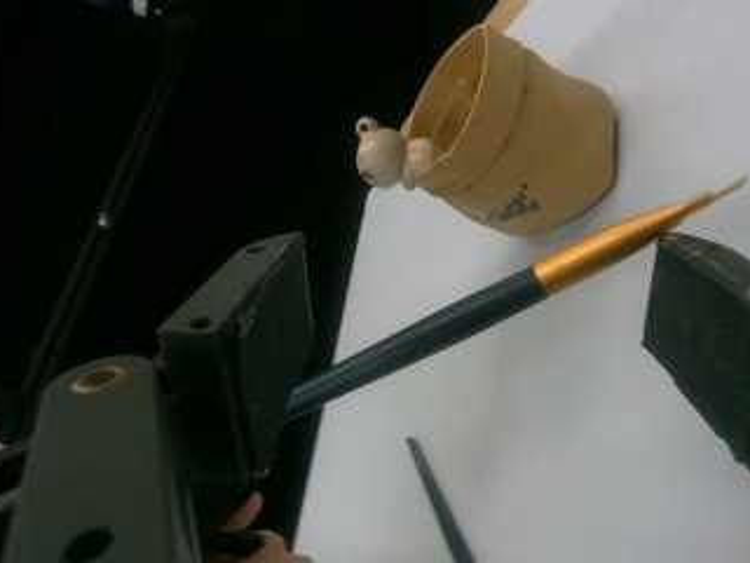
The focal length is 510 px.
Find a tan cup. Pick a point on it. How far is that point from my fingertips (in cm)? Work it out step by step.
Where the fingertips would meet: at (482, 310), depth: about 11.2 cm
Tan cup: at (516, 120), depth: about 20.3 cm
Ahead = object depth - fingertip depth = 20.3 - 11.2 = 9.1 cm
Right of the fingertips: about 2.1 cm
Down from the fingertips: about -7.0 cm
Total distance = sqrt(ahead^2 + right^2 + down^2) = sqrt(9.1^2 + 2.1^2 + (-7.0)^2) = 11.7 cm
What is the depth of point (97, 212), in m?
1.03
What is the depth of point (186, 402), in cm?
7.5
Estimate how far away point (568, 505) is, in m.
0.20
